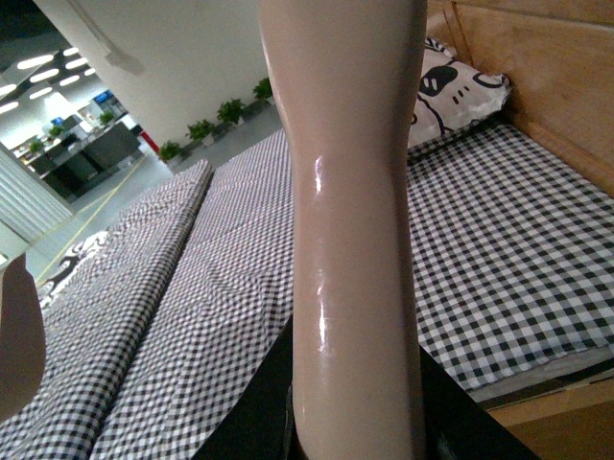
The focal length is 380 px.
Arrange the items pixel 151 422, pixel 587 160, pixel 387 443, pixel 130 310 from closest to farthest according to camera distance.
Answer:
pixel 387 443, pixel 587 160, pixel 151 422, pixel 130 310

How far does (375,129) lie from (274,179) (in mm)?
1230

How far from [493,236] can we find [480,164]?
20.8 centimetres

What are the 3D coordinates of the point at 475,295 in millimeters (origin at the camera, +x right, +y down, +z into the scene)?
(246, 89, 556)

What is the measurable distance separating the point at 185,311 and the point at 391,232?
38.45 inches

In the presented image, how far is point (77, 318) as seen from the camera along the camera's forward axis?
3.881 feet

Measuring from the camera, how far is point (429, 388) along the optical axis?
0.079m

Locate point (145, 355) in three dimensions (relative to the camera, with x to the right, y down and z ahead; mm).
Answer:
(-394, 294, 924)

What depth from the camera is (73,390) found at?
855mm

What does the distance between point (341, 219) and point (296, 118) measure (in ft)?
0.091

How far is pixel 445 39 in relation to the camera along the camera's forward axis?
96.1 centimetres

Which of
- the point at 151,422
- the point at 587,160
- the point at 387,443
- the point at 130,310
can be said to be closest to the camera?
the point at 387,443

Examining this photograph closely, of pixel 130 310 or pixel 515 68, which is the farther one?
pixel 130 310

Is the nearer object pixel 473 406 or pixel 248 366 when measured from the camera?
pixel 473 406

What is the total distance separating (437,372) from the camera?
80 millimetres

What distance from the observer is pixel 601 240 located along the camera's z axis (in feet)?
1.671

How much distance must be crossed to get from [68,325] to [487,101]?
4.295 feet

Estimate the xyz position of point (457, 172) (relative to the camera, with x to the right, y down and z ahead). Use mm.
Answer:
(307, -127, 781)

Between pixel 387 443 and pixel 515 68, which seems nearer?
pixel 387 443

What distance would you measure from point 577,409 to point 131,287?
3.511 ft

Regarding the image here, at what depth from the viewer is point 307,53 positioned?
8.5 cm

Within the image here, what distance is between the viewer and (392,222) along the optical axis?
73mm

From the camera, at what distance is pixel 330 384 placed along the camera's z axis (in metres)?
0.065
